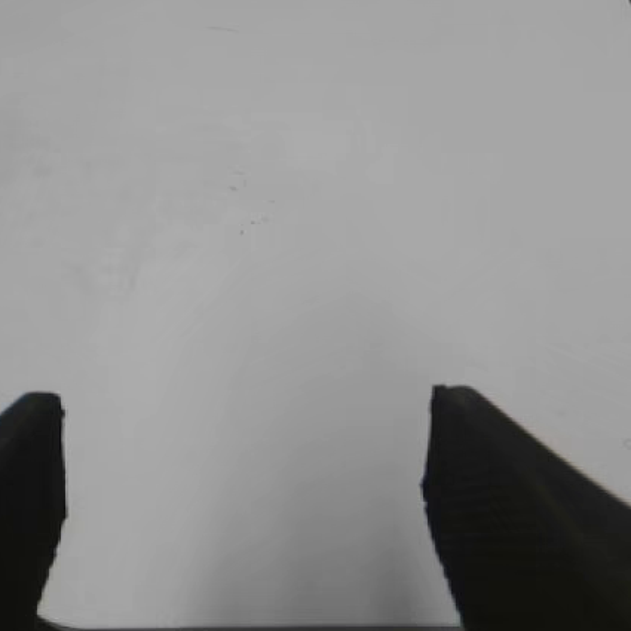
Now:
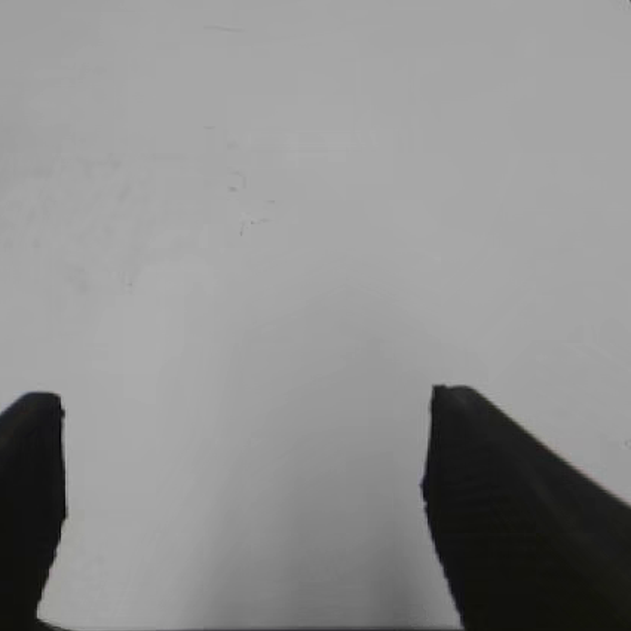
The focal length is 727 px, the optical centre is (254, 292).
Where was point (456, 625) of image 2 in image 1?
[456, 624]
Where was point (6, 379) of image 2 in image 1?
[8, 378]
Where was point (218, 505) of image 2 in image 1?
[219, 504]
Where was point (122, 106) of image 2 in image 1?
[123, 105]
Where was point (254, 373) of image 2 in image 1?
[255, 373]
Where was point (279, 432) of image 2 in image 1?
[280, 432]
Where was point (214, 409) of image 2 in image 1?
[215, 408]
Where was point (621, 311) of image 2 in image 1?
[620, 311]
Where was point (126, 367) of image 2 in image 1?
[128, 367]
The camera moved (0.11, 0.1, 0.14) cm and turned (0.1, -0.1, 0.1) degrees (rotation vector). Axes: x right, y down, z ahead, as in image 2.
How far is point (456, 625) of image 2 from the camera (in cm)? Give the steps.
Match in image 1: (456, 624)
Lens distortion: small
Corrected for the turn = (456, 624) rotated by (-0.1, 0.1, -0.1) degrees = (458, 625)
Disparity in x = 458 − 456 = 2 px, too small to triangulate
Depth by eye ≈ 31.6 cm
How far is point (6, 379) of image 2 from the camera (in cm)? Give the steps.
Match in image 1: (8, 378)
Lens distortion: small
Corrected for the turn = (8, 378) rotated by (-0.1, 0.1, -0.1) degrees = (10, 380)
Disparity in x = 10 − 6 = 4 px, too small to triangulate
Depth by eye ≈ 38.9 cm
